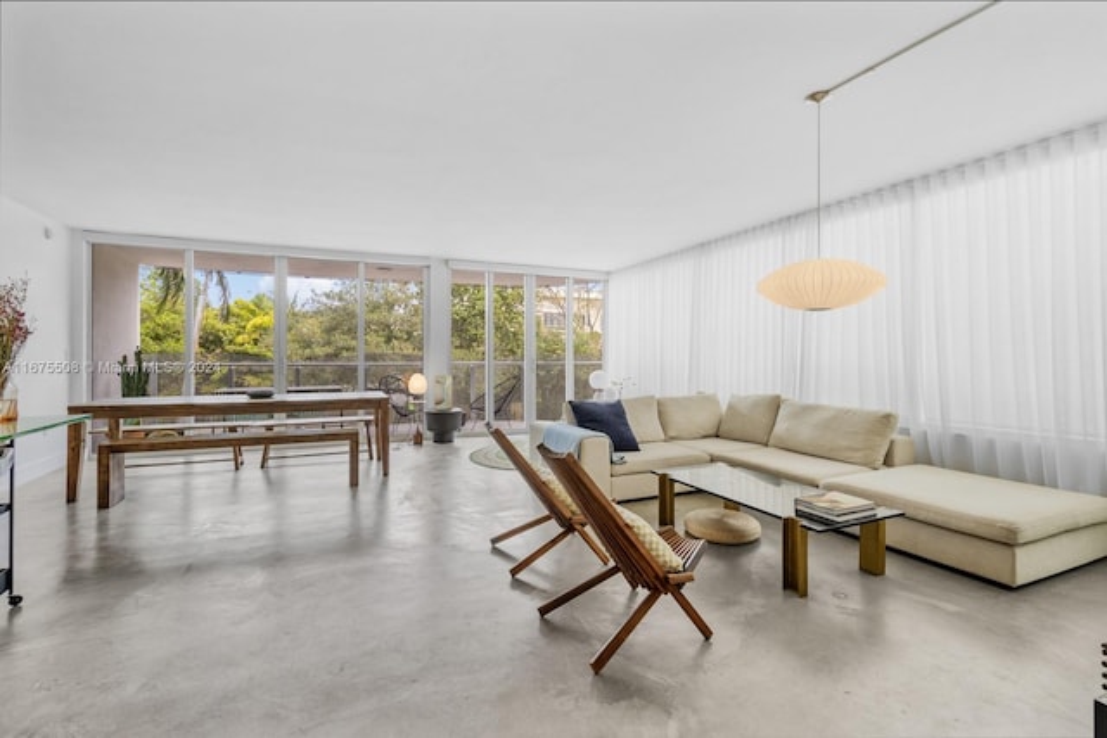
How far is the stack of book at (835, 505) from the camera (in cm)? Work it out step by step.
Edges: (794, 511), (874, 502)
Actual size ≈ 39.4 cm
Size in pixels = √((874 - 794)² + (511 - 502)²) = 81 px
Focal length ≈ 540 px
Depth = focal length × actual size / size in pixels = 540 × 39.4 / 81 = 262.7 cm
